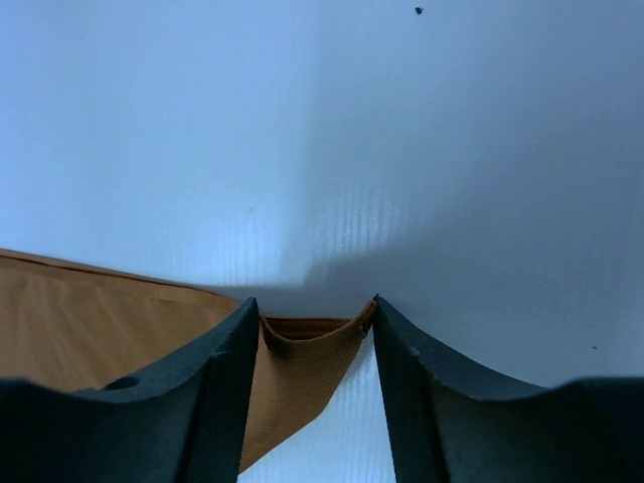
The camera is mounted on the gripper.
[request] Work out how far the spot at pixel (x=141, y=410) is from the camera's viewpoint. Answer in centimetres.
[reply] 4.8
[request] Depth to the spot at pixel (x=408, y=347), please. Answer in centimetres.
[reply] 9.1
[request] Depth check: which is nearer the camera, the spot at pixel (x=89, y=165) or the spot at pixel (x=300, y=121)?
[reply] spot at pixel (x=300, y=121)
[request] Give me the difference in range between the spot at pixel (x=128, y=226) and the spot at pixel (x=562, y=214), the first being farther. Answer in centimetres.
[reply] 10.0
